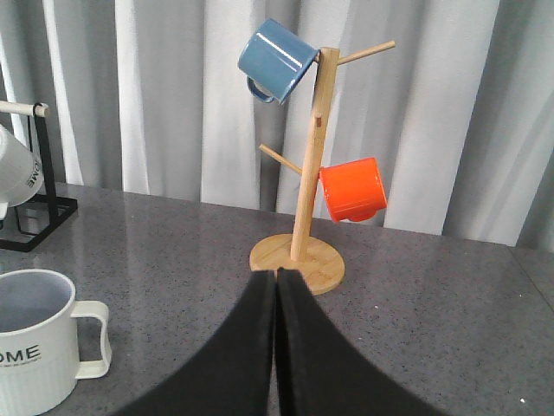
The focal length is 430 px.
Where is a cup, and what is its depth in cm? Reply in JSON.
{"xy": [275, 58], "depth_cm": 44.9}
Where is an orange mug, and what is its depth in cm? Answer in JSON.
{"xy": [352, 186], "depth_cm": 50.2}
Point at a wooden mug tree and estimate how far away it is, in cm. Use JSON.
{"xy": [297, 250], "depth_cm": 57.4}
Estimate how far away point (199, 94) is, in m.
0.670
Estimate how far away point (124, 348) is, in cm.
43.3
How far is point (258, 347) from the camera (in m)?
0.076
